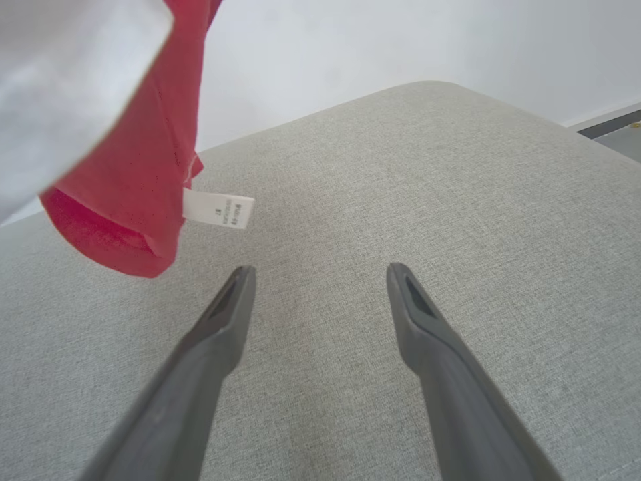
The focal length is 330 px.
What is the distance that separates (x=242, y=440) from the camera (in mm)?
164

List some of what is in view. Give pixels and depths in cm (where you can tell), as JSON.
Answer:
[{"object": "care label", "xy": [219, 208]}, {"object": "grey cushion", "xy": [506, 201], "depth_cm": 24.5}]

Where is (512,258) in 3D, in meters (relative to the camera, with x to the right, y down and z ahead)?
(0.125, 0.011, 0.207)

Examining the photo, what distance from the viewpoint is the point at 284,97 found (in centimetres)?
62.2

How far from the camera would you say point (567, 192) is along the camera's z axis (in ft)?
0.786

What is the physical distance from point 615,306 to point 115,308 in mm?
329

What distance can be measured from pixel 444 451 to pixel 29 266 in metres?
0.397

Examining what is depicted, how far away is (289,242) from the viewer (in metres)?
0.257

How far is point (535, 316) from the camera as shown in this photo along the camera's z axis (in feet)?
0.584

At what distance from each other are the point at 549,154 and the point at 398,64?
43.2cm

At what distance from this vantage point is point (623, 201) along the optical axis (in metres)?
0.223

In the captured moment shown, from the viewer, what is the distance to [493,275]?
201mm

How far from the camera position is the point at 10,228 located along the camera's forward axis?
0.404 m

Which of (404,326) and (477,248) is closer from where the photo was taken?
(404,326)

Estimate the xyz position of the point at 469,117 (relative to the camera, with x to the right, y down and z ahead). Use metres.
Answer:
(0.161, -0.133, 0.359)

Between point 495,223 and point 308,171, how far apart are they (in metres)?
0.179

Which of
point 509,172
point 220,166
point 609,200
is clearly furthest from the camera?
point 220,166

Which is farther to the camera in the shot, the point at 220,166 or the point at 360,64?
the point at 360,64
